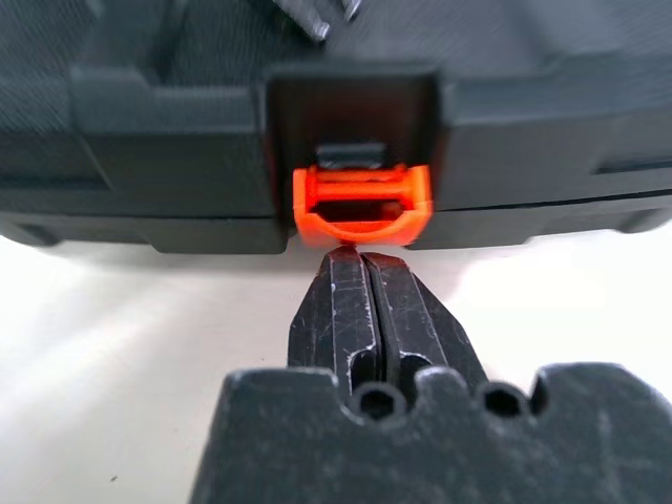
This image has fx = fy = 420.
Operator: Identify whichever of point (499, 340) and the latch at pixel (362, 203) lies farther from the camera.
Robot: point (499, 340)
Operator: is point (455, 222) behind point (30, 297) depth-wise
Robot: no
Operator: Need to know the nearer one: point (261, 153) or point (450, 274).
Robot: point (261, 153)
